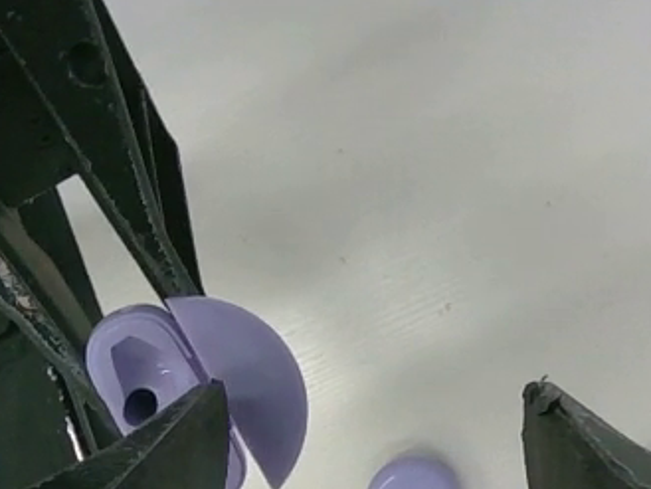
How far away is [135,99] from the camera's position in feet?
0.67

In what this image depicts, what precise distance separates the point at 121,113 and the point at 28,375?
0.35 metres

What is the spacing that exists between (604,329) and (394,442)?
0.425 ft

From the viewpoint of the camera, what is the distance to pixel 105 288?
0.49 meters

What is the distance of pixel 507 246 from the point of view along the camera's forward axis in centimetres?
43.2

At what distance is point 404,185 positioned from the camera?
0.46m

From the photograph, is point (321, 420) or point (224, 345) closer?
point (224, 345)

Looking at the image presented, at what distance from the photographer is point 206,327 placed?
15.8 centimetres

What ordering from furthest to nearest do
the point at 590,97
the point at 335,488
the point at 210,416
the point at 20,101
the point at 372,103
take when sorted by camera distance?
the point at 372,103
the point at 590,97
the point at 335,488
the point at 20,101
the point at 210,416

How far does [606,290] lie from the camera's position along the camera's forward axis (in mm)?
411

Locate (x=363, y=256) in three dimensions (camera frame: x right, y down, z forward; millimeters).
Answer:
(22, 7, 452)

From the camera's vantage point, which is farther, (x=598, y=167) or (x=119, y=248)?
(x=119, y=248)

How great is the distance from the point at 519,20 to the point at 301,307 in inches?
8.52

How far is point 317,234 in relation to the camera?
0.46 metres

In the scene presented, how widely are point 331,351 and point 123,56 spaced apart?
0.27 meters

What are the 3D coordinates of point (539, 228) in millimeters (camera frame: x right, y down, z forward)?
(121, -9, 430)

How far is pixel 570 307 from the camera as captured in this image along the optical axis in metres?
0.41

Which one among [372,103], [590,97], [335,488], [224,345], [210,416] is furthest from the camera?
[372,103]

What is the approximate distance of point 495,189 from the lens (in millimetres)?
443

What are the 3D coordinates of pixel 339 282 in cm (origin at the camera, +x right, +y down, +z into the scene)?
(0.9, 2.2, 45.1)

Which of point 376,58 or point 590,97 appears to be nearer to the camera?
point 590,97

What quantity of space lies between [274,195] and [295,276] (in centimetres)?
5.4

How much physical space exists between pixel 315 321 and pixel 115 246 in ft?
0.46
